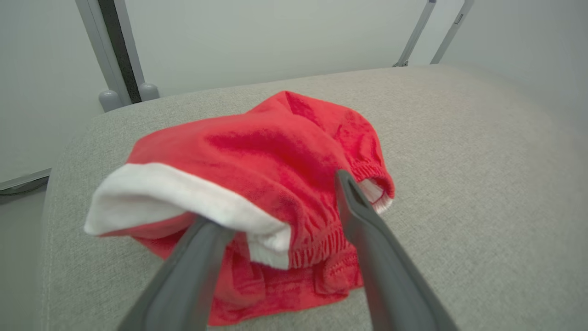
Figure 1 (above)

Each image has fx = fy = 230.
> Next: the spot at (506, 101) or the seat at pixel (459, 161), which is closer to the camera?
the seat at pixel (459, 161)
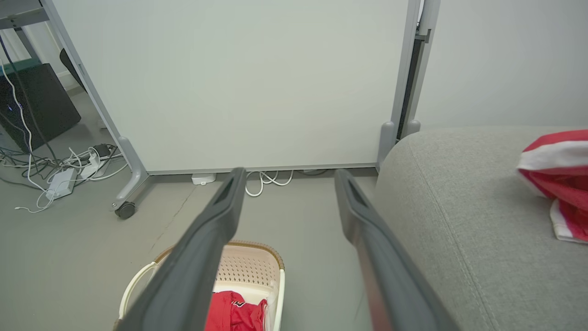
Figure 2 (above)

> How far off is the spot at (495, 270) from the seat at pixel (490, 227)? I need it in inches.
roughly 2.1 inches
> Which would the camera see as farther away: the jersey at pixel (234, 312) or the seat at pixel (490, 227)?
the jersey
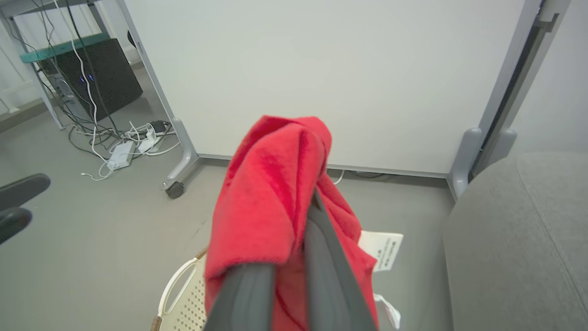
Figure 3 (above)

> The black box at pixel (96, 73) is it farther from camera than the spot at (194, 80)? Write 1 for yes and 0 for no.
1
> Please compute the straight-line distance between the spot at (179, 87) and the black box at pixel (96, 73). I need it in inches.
roughly 49.1 inches
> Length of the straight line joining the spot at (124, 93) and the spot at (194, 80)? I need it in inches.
roughly 56.6 inches
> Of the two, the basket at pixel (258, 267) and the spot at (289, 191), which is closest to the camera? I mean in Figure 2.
the basket at pixel (258, 267)
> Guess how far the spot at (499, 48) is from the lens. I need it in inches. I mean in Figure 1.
roughly 28.0 inches
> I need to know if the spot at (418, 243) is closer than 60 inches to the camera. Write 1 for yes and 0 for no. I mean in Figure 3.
1
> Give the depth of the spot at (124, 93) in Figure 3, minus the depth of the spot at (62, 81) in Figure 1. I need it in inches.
51.0 inches
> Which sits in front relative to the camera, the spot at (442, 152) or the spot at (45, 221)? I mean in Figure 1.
the spot at (45, 221)
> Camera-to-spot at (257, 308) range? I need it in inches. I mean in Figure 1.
roughly 5.4 inches
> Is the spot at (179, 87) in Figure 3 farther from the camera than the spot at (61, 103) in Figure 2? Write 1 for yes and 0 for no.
0
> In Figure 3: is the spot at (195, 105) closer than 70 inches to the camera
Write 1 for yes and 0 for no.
1
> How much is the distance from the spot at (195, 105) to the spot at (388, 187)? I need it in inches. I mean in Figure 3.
roughly 28.4 inches
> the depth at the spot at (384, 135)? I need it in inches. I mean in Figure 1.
roughly 11.2 inches
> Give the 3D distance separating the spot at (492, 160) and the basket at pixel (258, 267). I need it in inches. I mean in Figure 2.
roughly 19.5 inches
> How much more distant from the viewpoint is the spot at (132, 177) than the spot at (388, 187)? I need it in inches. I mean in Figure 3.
roughly 8.8 inches
